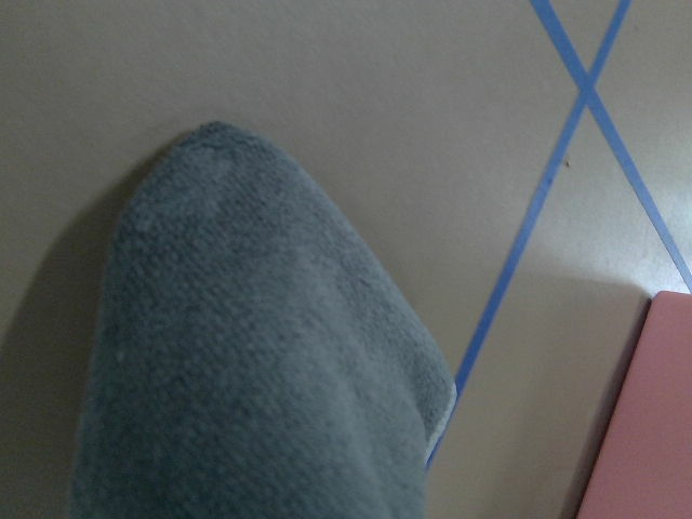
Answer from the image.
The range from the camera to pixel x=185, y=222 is 12.4 cm.
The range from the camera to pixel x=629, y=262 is 33.8 cm.
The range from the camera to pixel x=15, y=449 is 12.6 cm.
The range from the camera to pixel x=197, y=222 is 12.5 cm.
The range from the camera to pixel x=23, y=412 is 12.5 cm.
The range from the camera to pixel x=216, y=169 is 13.3 cm.
